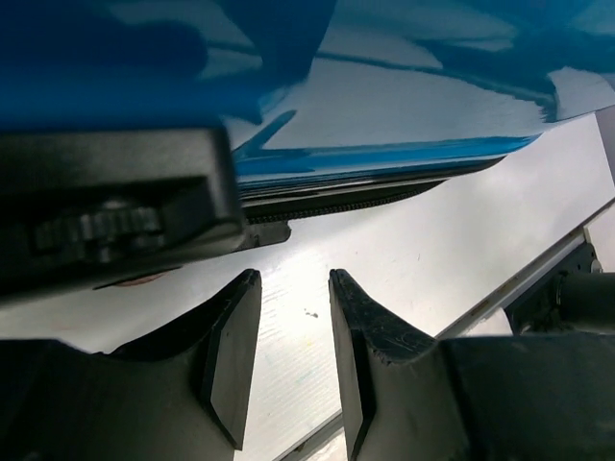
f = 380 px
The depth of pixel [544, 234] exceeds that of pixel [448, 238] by 8.7 cm.
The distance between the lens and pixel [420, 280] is 31.0 cm.
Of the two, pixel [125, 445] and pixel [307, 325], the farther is pixel [307, 325].
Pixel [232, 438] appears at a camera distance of 9.9 cm.
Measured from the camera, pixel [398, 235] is 30.2 cm away.
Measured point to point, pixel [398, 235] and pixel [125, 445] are 27.0 cm apart.
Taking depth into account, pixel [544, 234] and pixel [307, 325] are 32.2 cm apart.
